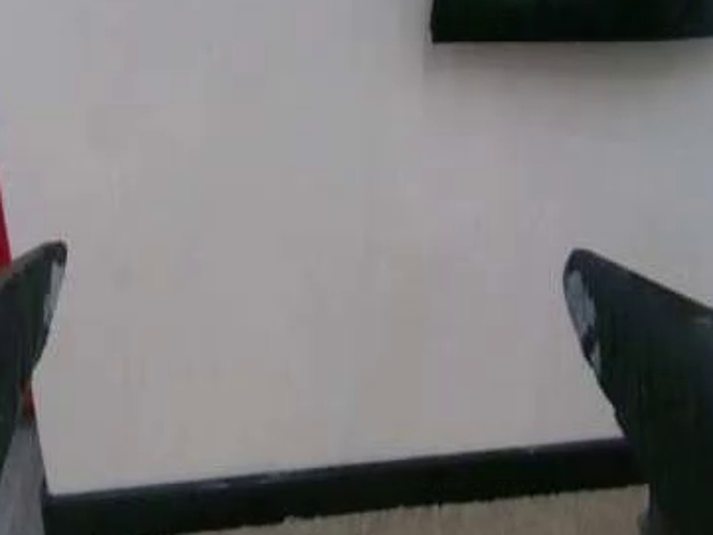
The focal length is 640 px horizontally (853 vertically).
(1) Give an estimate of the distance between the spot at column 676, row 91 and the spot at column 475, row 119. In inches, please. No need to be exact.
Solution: 8
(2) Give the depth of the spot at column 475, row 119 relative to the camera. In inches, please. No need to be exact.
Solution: 24
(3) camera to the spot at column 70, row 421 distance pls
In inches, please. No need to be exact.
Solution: 25
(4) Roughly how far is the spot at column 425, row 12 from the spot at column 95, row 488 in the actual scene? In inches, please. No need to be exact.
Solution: 20
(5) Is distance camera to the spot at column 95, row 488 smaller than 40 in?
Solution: Yes
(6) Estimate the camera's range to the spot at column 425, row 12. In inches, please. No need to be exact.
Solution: 22
